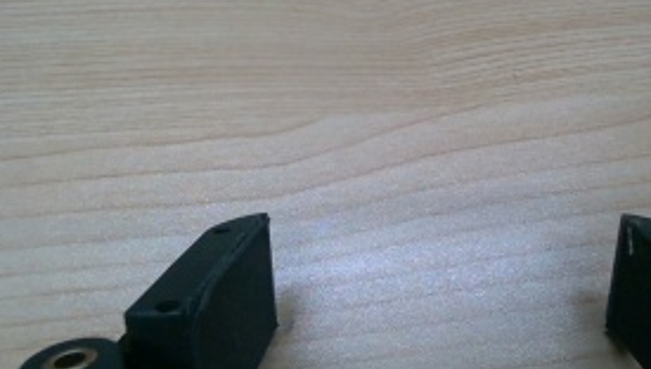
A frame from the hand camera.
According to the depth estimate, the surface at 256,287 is 8.6cm from the camera.
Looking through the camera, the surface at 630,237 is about 7.7cm away.
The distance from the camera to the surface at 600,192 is 11.3cm.
